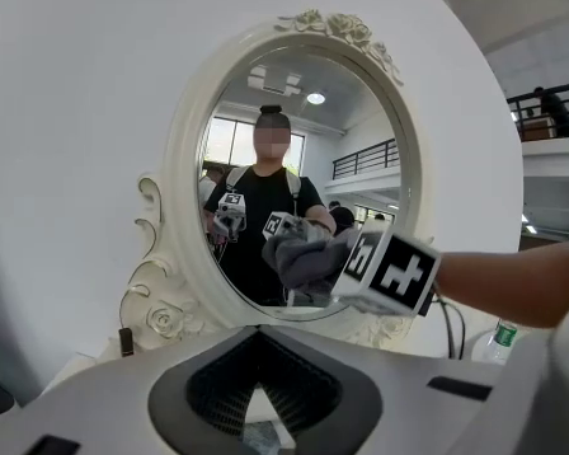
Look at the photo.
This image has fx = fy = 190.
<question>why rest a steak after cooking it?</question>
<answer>So it keeps its juices</answer>
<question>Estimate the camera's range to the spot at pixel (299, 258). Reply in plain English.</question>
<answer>The depth of the spot at pixel (299, 258) is 28.0 cm.</answer>
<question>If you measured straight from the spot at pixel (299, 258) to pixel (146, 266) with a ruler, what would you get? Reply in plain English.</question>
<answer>The distance from the spot at pixel (299, 258) to pixel (146, 266) is 23.5 cm.</answer>
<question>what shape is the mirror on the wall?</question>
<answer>The mirror is oval.</answer>
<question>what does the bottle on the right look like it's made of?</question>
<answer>Clear plastic</answer>
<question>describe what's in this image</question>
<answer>A gloved hand with black-and-white marker cubes reaches toward an ornate cream-framed mirror, which reflects a person in a black top with their face blurred, and dark gripper jaws are at the bottom of the view.</answer>
